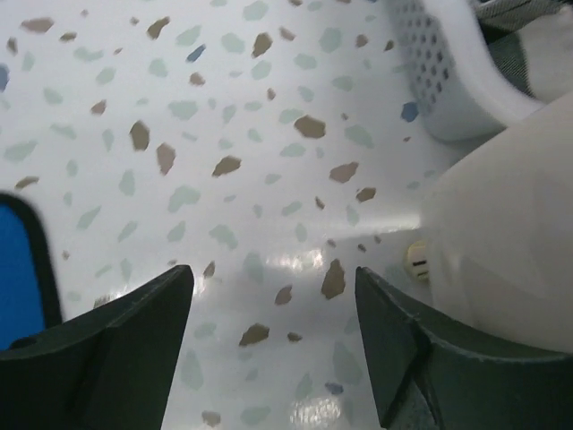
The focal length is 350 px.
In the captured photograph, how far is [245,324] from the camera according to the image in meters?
0.210

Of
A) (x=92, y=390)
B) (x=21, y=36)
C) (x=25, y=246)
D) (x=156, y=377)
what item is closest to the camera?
(x=92, y=390)

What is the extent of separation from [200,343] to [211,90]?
164 mm

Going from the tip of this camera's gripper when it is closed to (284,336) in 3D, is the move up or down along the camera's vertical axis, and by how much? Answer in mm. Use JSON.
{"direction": "down", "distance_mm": 47}

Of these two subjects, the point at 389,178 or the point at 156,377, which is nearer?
the point at 156,377

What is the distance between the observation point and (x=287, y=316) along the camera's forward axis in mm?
212

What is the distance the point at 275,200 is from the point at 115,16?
0.174 meters

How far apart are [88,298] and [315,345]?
5.48 inches

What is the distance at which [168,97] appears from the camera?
0.234 m

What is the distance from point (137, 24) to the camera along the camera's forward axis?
0.243m

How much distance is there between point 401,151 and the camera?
0.774ft

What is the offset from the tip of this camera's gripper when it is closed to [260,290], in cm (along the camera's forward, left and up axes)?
(6.6, 1.2, -2.0)

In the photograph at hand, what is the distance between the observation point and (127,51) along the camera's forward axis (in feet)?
0.782

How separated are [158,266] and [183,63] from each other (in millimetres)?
139

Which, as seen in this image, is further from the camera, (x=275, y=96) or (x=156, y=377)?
(x=275, y=96)

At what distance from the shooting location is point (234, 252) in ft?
0.712

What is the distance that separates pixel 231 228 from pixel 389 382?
0.464 feet

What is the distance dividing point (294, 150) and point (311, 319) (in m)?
0.108

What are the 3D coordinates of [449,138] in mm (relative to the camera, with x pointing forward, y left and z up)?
(222, -101, 51)

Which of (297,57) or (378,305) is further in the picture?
(297,57)

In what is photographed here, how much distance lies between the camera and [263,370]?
205mm

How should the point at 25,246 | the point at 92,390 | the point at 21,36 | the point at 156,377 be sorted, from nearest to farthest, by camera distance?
the point at 92,390
the point at 156,377
the point at 25,246
the point at 21,36

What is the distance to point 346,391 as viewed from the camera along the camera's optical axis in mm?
206

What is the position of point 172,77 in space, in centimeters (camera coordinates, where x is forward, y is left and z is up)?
(23.7, 8.2, 9.6)

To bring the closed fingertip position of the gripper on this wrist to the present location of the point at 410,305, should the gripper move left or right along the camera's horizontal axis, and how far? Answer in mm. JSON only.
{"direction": "right", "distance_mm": 43}

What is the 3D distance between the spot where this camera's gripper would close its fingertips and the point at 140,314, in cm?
6.2

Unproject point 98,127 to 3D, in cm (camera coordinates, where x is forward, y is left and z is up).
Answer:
(22.7, 12.7, 5.9)
